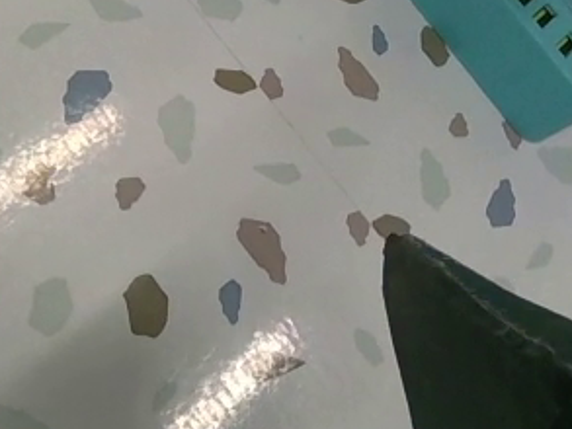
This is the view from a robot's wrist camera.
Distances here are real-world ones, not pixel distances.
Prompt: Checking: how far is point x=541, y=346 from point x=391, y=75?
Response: About 179 millimeters.

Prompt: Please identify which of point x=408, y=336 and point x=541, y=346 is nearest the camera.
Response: Point x=541, y=346.

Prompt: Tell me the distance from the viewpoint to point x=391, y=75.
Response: About 263 millimeters.

